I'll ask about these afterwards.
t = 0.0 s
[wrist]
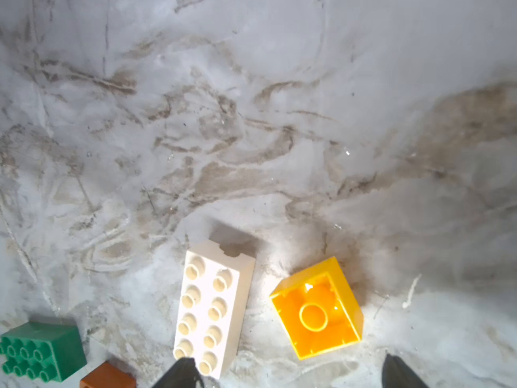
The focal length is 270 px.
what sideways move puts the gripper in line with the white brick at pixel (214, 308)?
0.040 m to the left

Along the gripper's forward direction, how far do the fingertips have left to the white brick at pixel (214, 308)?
0.038 m

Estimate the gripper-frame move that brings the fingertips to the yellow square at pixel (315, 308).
0.010 m to the right, 0.003 m up, 0.026 m forward

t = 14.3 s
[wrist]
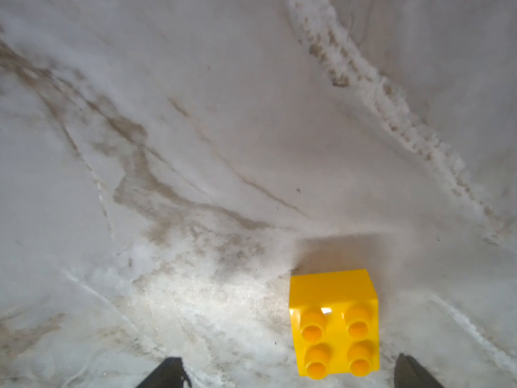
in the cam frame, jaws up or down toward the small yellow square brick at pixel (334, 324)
Up

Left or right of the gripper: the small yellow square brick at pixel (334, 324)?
Right

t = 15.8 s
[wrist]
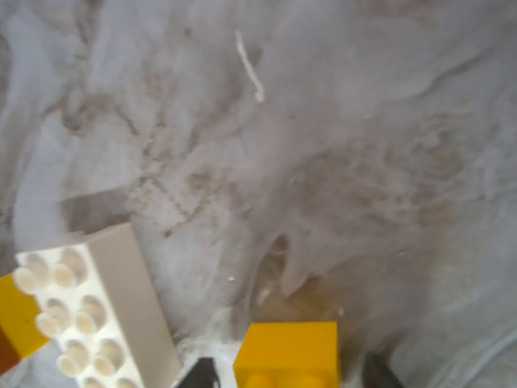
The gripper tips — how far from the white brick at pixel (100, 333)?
0.068 m

